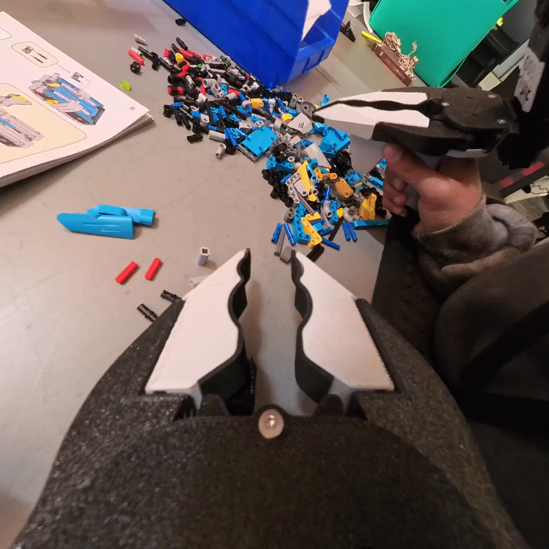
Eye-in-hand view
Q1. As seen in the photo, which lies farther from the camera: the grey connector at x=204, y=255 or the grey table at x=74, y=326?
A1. Of the grey connector at x=204, y=255 and the grey table at x=74, y=326, the one with the larger depth is the grey connector.

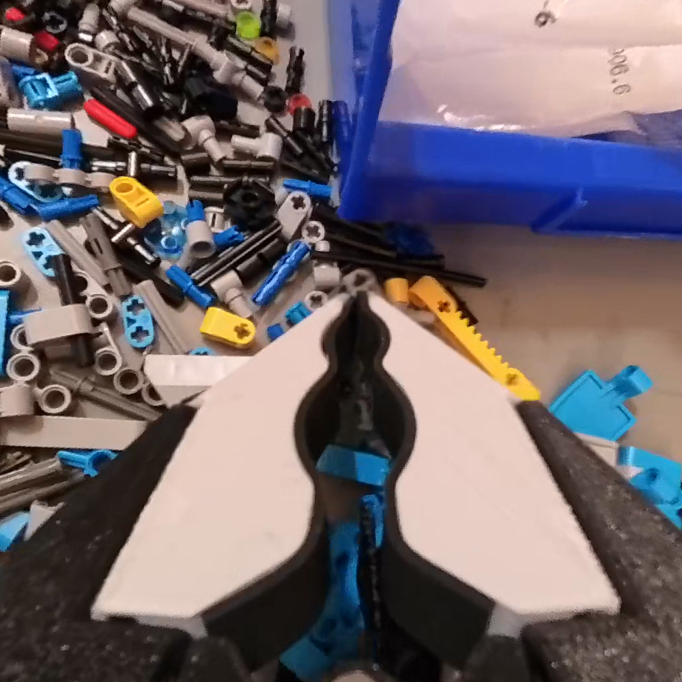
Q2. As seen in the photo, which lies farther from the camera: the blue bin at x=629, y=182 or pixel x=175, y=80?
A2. Of the blue bin at x=629, y=182 and pixel x=175, y=80, the one with the larger depth is pixel x=175, y=80.

